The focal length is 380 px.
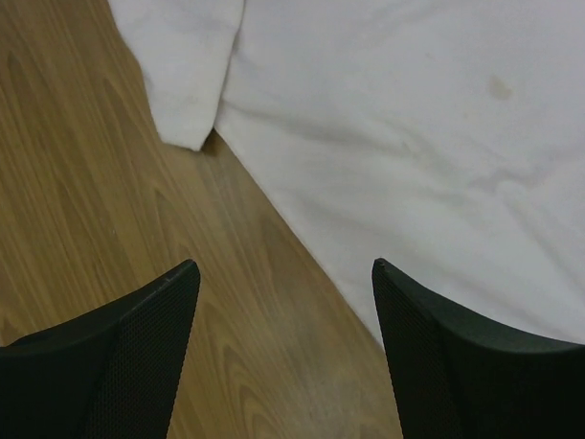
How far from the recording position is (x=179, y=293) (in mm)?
128

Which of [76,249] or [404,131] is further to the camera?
[76,249]

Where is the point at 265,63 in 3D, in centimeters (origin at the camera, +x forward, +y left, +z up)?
(26.3, 1.9, 10.9)

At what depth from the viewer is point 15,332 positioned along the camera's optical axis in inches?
12.15

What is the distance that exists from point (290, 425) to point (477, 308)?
150mm

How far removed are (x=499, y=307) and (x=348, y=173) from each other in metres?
0.128

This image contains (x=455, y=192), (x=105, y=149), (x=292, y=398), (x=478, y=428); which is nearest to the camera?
(x=478, y=428)

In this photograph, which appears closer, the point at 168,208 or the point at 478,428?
the point at 478,428

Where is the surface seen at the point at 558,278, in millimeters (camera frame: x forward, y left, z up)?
(227, -164, -36)

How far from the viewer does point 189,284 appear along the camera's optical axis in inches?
5.44

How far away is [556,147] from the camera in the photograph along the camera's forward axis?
226 mm

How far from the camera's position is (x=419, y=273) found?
0.800ft

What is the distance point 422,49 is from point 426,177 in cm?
8.3

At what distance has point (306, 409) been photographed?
0.852 feet

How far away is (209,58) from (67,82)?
122 mm

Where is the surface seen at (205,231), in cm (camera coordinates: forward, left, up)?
(27.4, 6.3, -0.9)

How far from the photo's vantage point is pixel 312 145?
0.844 ft

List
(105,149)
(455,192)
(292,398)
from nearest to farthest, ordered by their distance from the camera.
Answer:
(455,192) < (292,398) < (105,149)

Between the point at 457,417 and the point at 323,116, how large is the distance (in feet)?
0.700

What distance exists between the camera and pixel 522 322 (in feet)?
0.759

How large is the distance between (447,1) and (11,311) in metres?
0.402

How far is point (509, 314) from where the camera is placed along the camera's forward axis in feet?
0.763

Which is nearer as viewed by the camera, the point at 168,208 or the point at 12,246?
the point at 168,208
